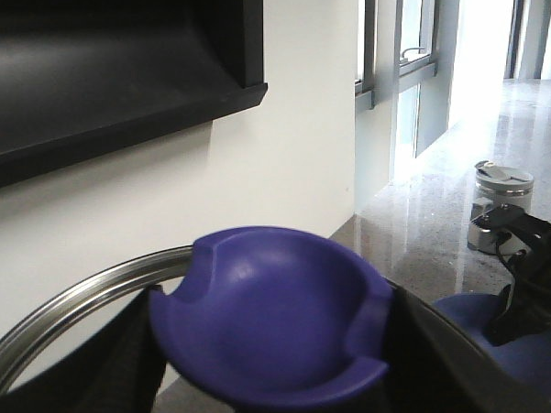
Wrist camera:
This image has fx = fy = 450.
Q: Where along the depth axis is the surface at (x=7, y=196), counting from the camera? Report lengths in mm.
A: I'd say 332mm.
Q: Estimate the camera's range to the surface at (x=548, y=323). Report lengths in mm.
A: The surface at (x=548, y=323) sits about 443mm away.
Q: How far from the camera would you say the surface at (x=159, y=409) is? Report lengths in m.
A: 0.497m from the camera.
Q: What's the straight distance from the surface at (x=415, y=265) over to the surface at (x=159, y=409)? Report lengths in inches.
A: Just about 17.0in.
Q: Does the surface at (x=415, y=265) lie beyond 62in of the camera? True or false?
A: False
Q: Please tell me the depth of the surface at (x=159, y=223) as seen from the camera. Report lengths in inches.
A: Its depth is about 18.2in.
